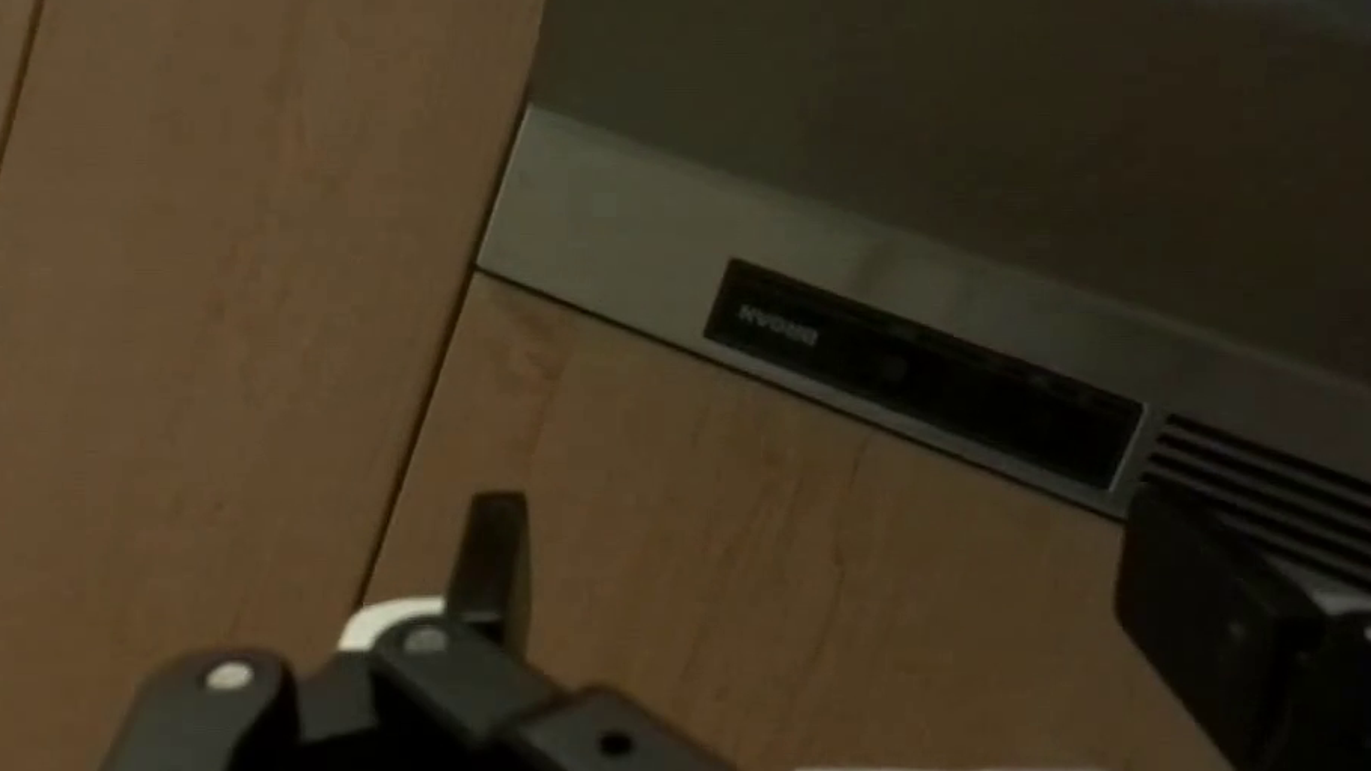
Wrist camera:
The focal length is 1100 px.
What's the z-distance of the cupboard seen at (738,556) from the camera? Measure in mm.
397 mm
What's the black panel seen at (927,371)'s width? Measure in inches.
1.2 in
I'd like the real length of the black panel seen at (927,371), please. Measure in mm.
142 mm
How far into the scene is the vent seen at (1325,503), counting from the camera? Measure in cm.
32.8 cm
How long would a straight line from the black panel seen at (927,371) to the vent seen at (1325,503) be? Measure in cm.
12.1 cm
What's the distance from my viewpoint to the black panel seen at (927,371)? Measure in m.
0.367 m
